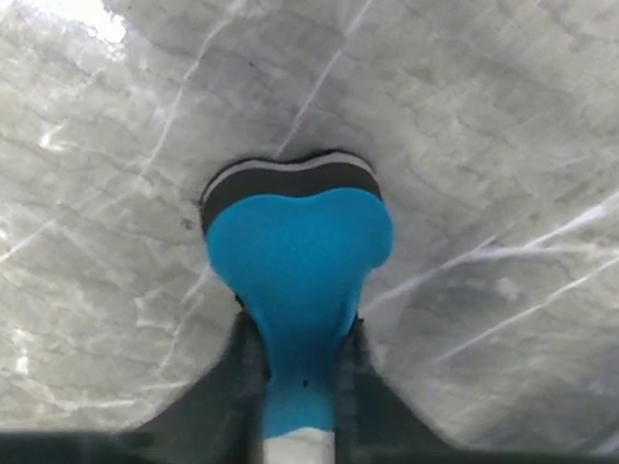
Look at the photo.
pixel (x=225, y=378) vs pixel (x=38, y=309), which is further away Pixel (x=38, y=309).
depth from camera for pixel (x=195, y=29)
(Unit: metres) 0.115m.
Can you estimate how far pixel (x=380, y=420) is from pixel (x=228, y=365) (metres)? 0.037m.
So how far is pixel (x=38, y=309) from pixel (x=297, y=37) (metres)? 0.089m.
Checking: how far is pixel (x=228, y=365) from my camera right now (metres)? 0.112m.
